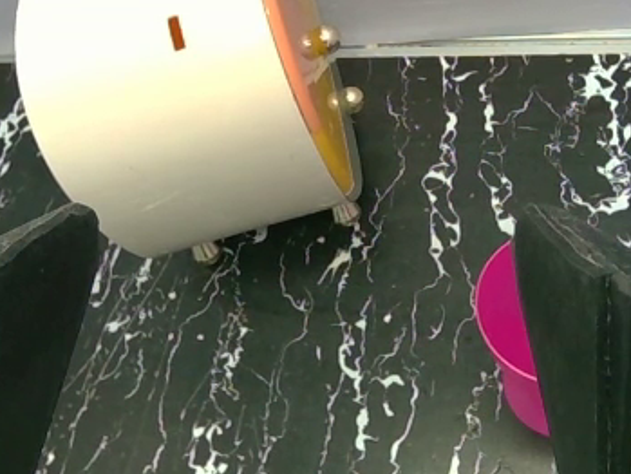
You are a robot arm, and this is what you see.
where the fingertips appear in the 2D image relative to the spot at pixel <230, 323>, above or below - above
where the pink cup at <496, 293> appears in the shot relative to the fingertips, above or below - below
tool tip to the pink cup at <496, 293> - 26.5 centimetres
